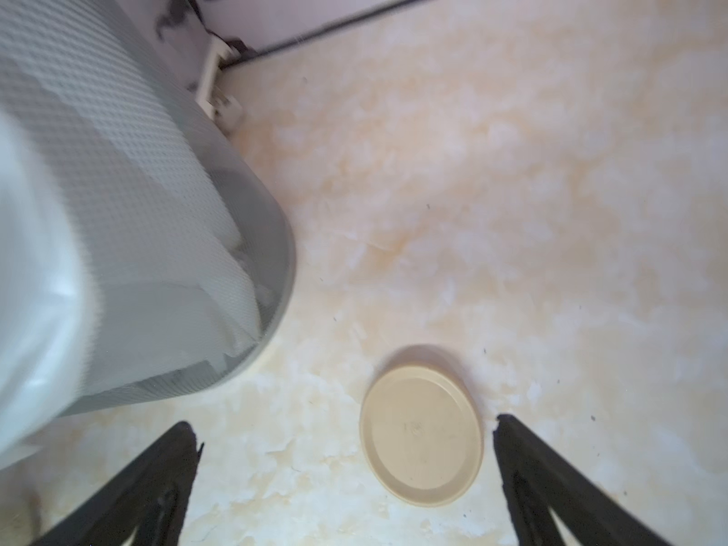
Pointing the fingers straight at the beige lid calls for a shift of 5.1 cm right and 10.5 cm down.
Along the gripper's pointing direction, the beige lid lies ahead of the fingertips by 7.5 cm.
